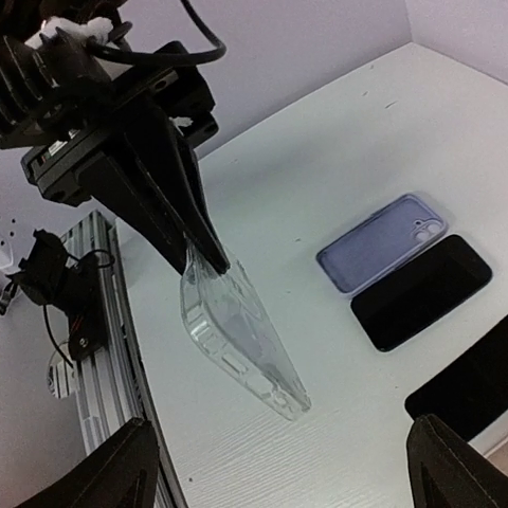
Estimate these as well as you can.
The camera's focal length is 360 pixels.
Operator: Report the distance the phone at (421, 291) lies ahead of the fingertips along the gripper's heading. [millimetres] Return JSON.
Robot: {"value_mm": 243}
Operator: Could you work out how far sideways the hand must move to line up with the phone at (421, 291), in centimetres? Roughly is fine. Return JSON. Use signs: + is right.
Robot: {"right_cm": 15}
